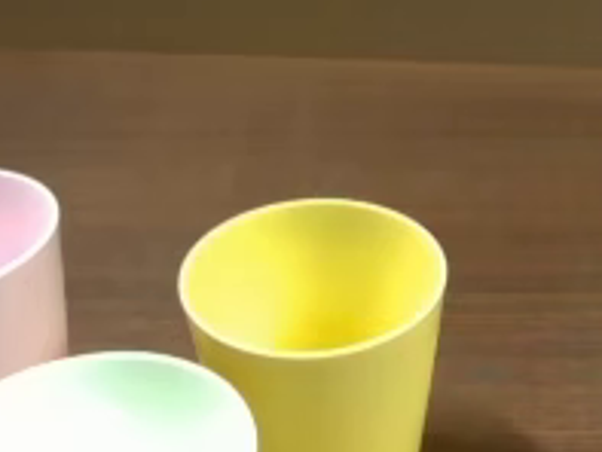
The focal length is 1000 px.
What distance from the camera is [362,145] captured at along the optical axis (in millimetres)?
530

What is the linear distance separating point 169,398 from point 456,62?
39.7 cm

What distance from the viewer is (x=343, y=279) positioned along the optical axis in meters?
0.335

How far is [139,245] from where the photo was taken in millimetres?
466

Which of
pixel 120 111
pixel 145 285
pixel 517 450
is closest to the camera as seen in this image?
pixel 517 450

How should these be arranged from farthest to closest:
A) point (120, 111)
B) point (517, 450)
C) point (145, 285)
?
point (120, 111) → point (145, 285) → point (517, 450)

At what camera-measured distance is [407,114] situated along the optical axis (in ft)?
1.831

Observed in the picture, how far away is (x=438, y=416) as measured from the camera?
13.98 inches

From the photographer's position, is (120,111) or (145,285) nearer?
(145,285)

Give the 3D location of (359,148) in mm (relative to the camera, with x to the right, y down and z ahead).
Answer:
(32, -41, 527)

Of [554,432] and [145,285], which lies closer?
[554,432]

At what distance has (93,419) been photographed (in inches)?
10.69

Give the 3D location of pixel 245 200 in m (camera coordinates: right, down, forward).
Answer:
(-0.024, -0.013, 0.492)

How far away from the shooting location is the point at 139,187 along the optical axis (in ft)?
1.667

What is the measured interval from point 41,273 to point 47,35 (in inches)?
14.77

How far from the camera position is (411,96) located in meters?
0.577

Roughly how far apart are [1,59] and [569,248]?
0.388 m

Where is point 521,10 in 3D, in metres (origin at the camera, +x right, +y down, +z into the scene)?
(0.134, -0.132, 0.590)

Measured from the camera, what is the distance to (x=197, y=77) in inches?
24.16

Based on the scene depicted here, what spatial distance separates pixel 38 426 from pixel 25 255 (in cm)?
6.2

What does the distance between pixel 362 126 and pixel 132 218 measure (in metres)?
0.135

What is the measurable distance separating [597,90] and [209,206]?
0.243 metres

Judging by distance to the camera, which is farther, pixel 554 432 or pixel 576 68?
pixel 576 68
